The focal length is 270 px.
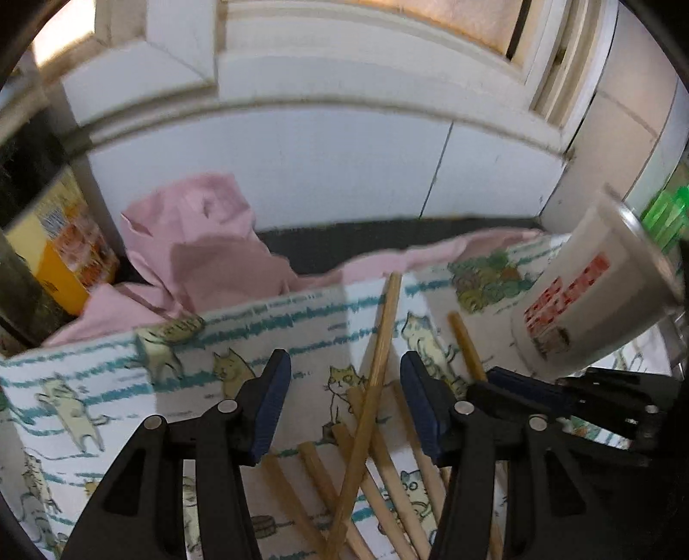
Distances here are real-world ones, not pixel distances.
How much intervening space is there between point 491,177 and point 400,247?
121mm

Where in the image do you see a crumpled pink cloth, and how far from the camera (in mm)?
[207, 259], 130 mm

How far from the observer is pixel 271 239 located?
0.605ft

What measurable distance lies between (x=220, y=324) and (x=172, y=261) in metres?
0.042

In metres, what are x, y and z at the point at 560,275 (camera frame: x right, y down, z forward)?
(0.129, -0.007, 0.117)

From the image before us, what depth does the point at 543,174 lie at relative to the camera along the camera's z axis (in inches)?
8.54

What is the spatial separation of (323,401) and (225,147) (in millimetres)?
151

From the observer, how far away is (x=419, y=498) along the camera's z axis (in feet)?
0.320

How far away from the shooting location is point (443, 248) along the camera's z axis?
19.6cm

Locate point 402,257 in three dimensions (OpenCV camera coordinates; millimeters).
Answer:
(41, -21, 180)

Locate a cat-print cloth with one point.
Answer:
(108, 388)

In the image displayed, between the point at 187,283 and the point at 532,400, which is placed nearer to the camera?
the point at 532,400

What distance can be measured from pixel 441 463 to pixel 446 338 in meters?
0.100

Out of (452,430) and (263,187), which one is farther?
(263,187)

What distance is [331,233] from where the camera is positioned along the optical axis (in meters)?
0.197

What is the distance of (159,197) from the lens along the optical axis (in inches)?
4.98

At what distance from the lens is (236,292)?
0.440 feet

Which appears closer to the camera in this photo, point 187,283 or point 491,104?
point 187,283

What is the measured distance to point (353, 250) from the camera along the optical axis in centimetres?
19.0
